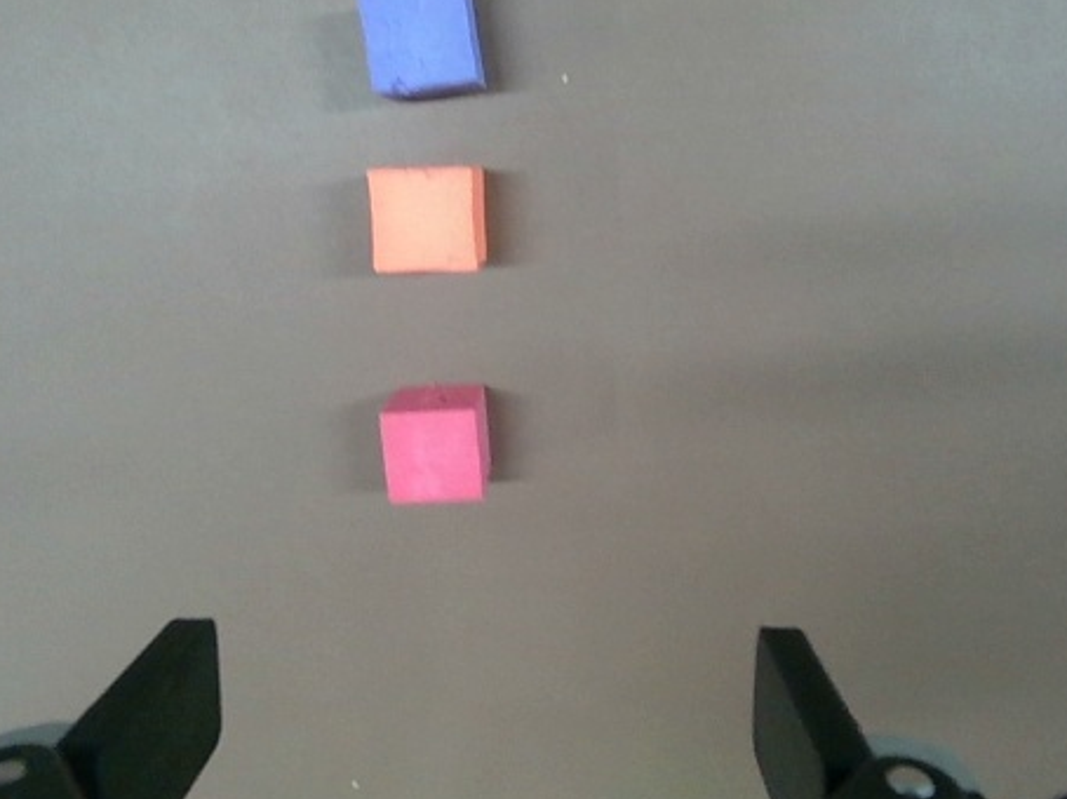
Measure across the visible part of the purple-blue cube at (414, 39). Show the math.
Real size ≈ 6.3 cm
Edges: (367, 46), (476, 30)
Apparent size = √((476 - 367)² + (46 - 30)²) = 110 px
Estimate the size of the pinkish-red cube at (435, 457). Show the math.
Real size ≈ 7.5 cm
Edges: (433, 385), (437, 501)
Apparent size = √((437 - 433)² + (501 - 385)²) = 116 px
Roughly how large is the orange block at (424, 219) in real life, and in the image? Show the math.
Real size ≈ 6.5 cm
Edges: (372, 219), (482, 219)
Apparent size = 482 - 372 = 110 px
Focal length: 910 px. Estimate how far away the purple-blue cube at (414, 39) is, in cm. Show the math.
Distance from the camera = focal length × real size / apparent size = 910 × 6.3 / 110 = 52.1 cm
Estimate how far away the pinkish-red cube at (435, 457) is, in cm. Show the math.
Distance from the camera = focal length × real size / apparent size = 910 × 7.5 / 116 = 58.8 cm
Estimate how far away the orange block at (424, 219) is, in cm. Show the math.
Distance from the camera = focal length × real size / apparent size = 910 × 6.5 / 110 = 53.8 cm
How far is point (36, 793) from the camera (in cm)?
10.0
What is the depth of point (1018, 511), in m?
0.623
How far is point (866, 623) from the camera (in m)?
0.642
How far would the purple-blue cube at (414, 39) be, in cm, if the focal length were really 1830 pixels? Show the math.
Distance from the camera = focal length × real size / apparent size = 1830 × 6.3 / 110 = 104.8 cm
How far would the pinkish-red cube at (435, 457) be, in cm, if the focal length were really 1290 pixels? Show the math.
Distance from the camera = focal length × real size / apparent size = 1290 × 7.5 / 116 = 83.4 cm
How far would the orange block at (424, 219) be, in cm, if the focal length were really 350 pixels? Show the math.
Distance from the camera = focal length × real size / apparent size = 350 × 6.5 / 110 = 20.7 cm
